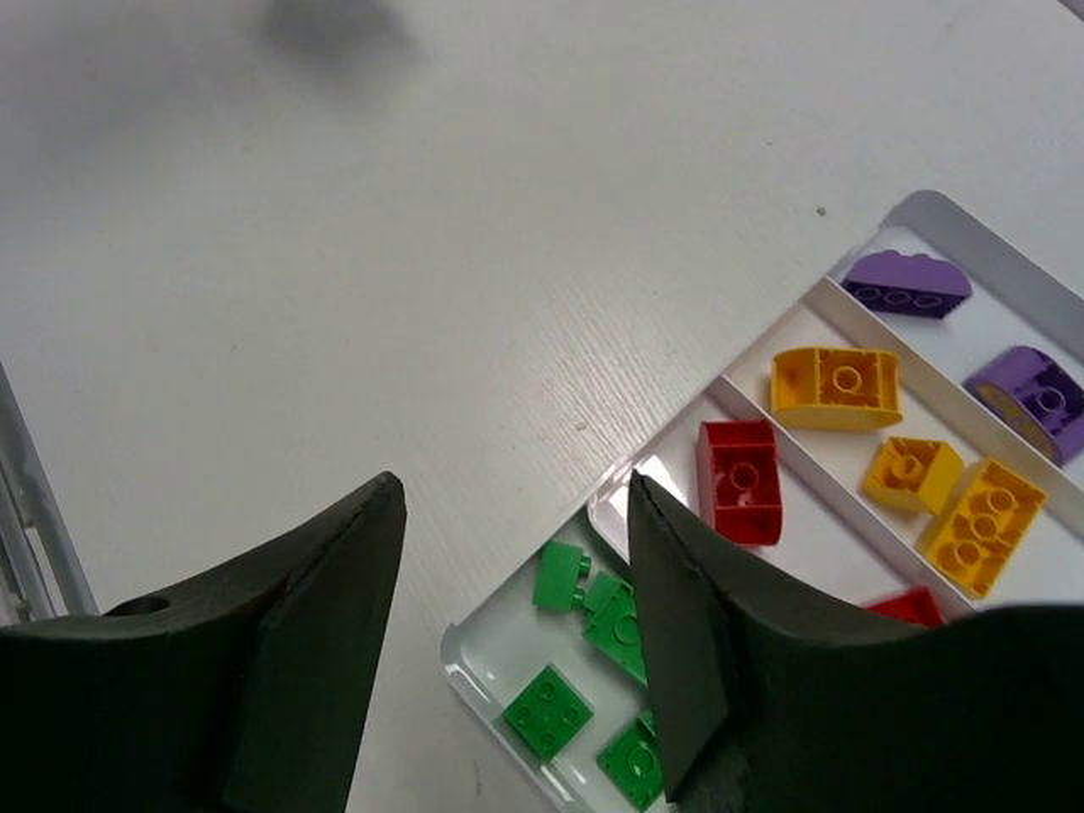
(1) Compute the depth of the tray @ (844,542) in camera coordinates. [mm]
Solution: About 343 millimetres.
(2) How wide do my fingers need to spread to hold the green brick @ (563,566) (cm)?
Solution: Maybe 2.1 centimetres.
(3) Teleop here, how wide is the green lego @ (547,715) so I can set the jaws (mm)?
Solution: Roughly 33 millimetres.
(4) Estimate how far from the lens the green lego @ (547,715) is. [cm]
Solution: About 31.7 centimetres from the camera.
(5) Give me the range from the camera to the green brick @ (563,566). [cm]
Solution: About 32.4 centimetres.
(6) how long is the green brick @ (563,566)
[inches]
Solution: It's about 1.2 inches long.
